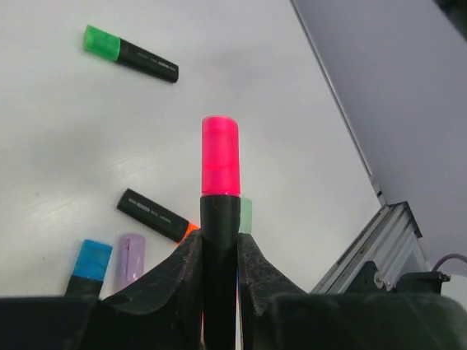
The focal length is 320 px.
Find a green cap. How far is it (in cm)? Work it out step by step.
Position in the image: (103, 44)
Edge pixels: (97, 54), (106, 33)
Span in pixels = sqrt((106 - 97)^2 + (54 - 33)^2) = 23 px
True span: about 2.3 cm
Depth = focal length * true span / span in pixels = 320 * 2.3 / 23 = 32.0 cm
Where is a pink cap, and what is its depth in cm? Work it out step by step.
Position in the image: (220, 177)
Edge pixels: (221, 116), (221, 193)
Span in pixels = 193 - 116 = 77 px
True span: about 3.3 cm
Depth = focal length * true span / span in pixels = 320 * 3.3 / 77 = 13.7 cm
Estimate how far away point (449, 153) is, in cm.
60.3
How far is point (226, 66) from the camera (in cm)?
45.2
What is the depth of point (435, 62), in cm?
55.6
